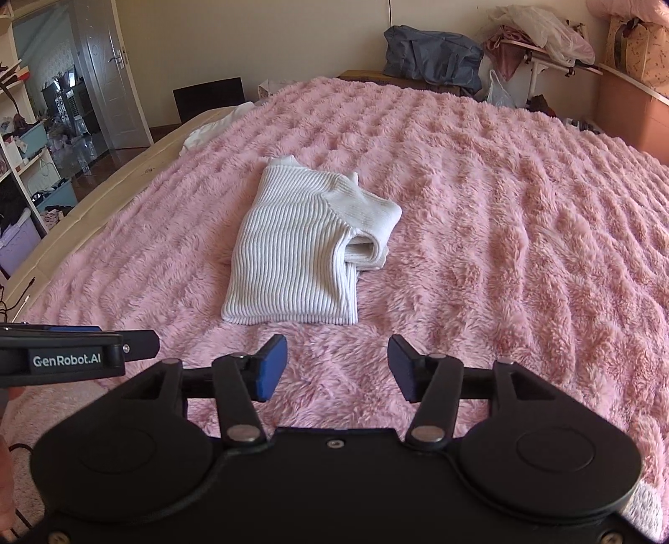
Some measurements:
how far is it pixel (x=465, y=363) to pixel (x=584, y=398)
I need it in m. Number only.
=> 0.15
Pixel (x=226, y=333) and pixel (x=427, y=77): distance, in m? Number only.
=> 1.58
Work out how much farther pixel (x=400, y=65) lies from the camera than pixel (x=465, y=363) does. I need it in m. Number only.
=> 1.07
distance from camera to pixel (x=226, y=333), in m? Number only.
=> 0.35
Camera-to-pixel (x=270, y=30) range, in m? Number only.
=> 1.58
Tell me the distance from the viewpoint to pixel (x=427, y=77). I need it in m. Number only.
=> 1.34
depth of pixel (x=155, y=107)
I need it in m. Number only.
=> 2.24
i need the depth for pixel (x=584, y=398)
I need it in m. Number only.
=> 0.23
